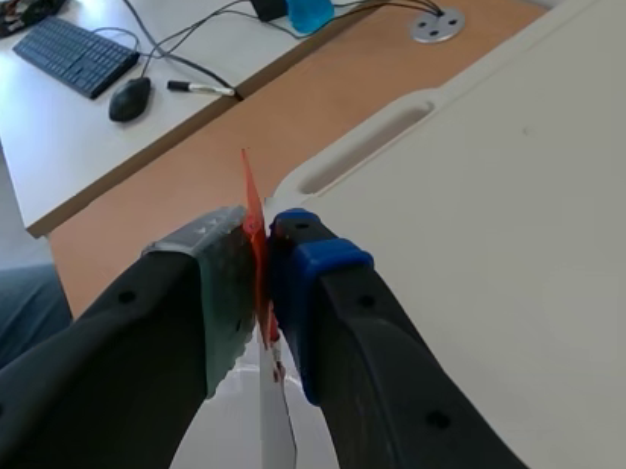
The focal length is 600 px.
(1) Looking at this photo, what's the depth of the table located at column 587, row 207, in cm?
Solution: Around 29.5cm
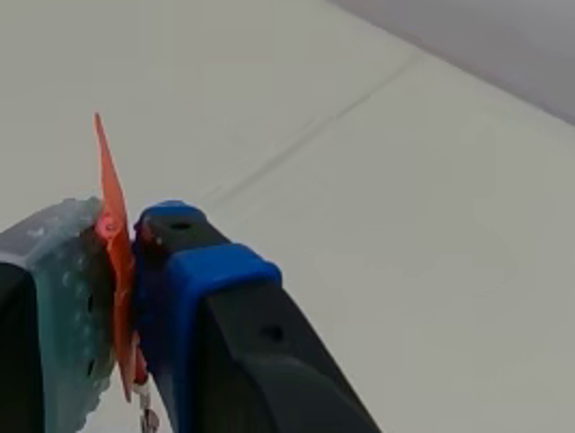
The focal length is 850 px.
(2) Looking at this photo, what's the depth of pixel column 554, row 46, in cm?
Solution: Around 62.7cm
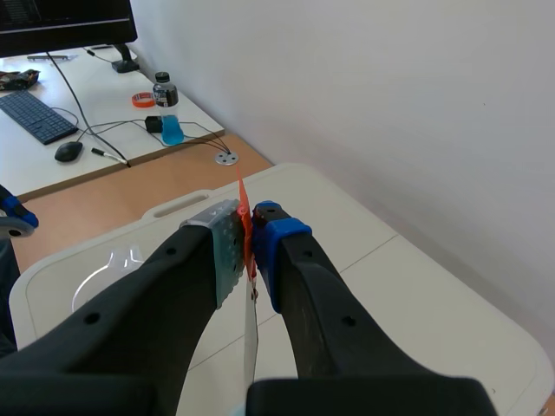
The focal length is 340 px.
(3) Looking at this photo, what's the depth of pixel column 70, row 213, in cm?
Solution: Around 86.1cm
